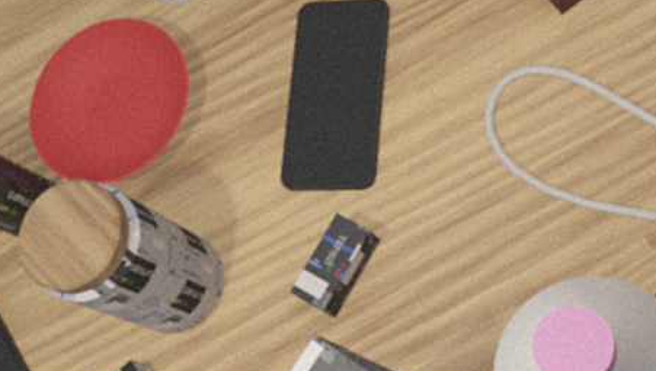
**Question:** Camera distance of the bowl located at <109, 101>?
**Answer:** approx. 84.4 centimetres

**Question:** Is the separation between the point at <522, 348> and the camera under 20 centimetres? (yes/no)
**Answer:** no

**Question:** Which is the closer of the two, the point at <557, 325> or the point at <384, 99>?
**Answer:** the point at <557, 325>

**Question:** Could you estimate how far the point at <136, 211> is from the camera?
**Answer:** approx. 65.2 centimetres

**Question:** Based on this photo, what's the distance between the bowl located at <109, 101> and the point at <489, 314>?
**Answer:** approx. 37.1 centimetres

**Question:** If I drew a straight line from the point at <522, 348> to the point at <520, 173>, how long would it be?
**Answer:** approx. 31.1 centimetres

